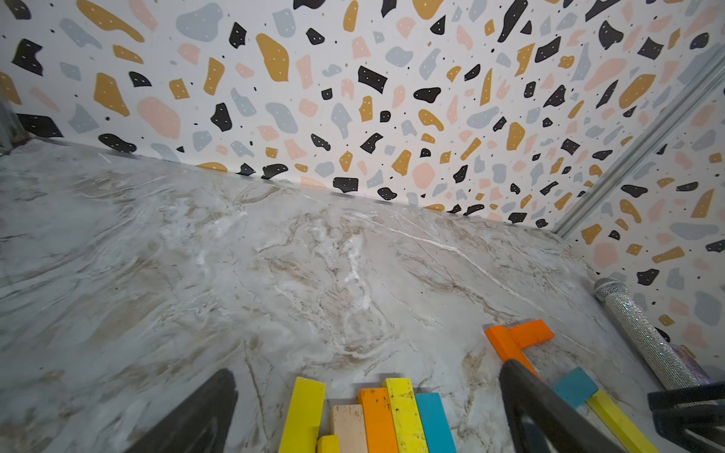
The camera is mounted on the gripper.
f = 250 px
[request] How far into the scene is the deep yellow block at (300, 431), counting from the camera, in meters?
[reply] roughly 0.214 metres
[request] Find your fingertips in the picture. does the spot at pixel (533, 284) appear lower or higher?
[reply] higher
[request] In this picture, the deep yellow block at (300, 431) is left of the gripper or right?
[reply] left
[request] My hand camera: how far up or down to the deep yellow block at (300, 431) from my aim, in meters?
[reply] 0.146 metres down
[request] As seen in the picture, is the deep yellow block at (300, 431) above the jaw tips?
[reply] no
